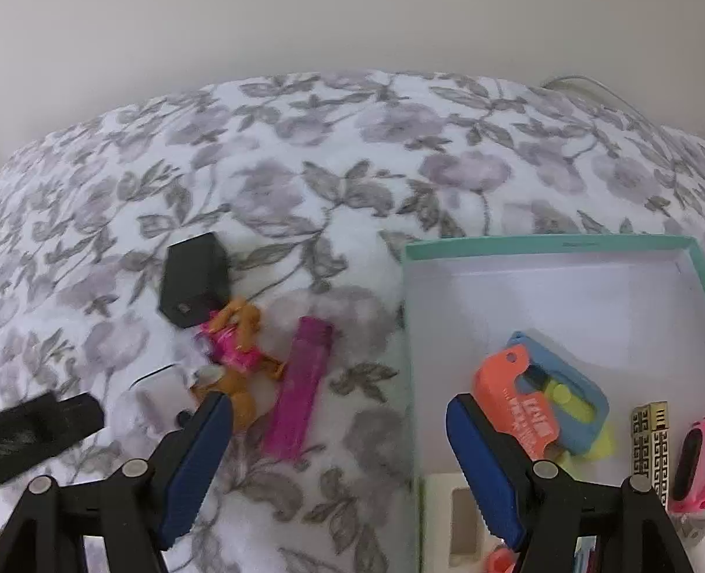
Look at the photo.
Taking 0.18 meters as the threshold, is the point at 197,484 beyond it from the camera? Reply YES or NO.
NO
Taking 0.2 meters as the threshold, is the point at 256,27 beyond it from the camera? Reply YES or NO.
YES
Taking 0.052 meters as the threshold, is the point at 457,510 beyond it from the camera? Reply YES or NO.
YES
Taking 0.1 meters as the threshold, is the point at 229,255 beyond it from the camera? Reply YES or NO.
YES
